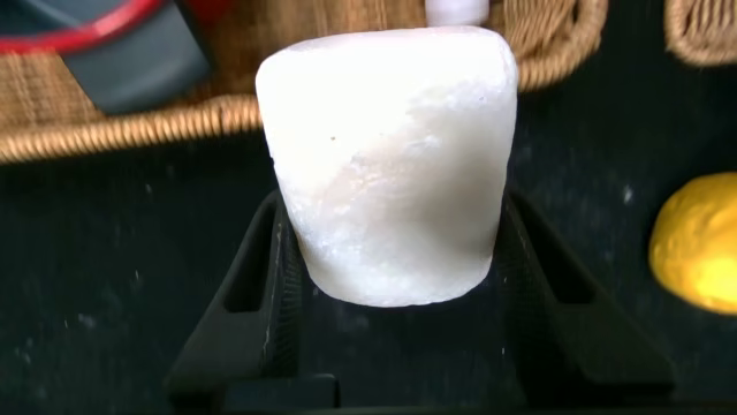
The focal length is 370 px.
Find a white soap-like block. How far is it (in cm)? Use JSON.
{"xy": [387, 103], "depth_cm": 8.4}
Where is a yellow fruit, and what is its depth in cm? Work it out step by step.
Pixel: (694, 232)
Edge pixels: (693, 181), (693, 303)
Size in pixels = 303 - 181 = 122 px
Actual size ≈ 6.7 cm
Depth = focal length · actual size / size in pixels = 370 · 6.7 / 122 = 20.3 cm
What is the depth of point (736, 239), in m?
0.180
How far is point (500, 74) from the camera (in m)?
0.084
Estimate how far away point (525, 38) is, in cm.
14.1
